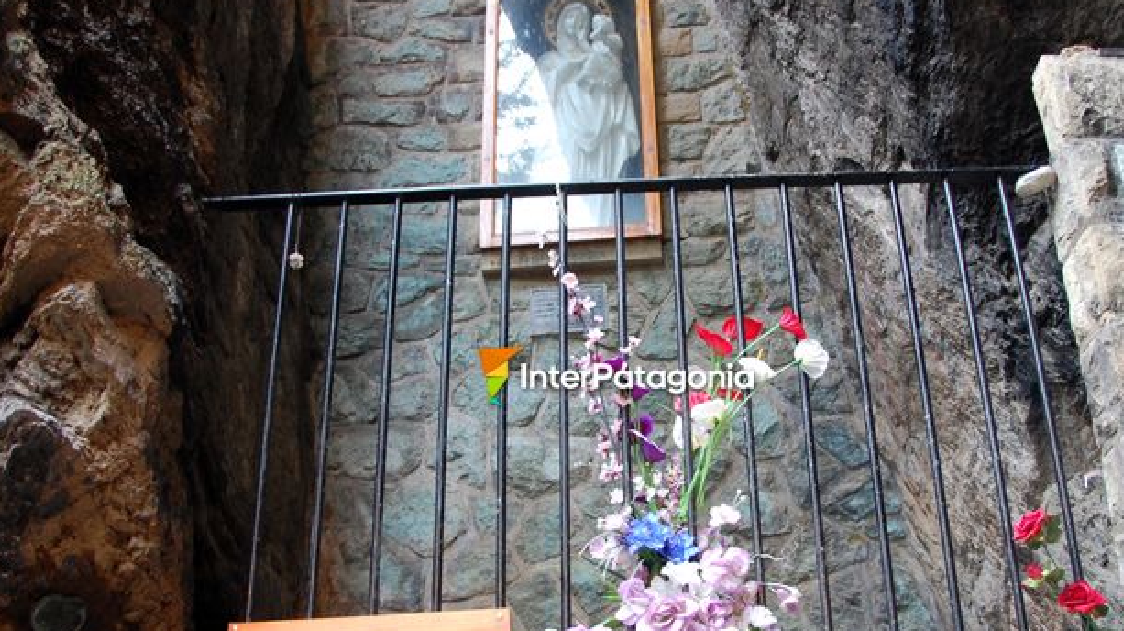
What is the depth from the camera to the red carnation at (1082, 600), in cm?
211.1
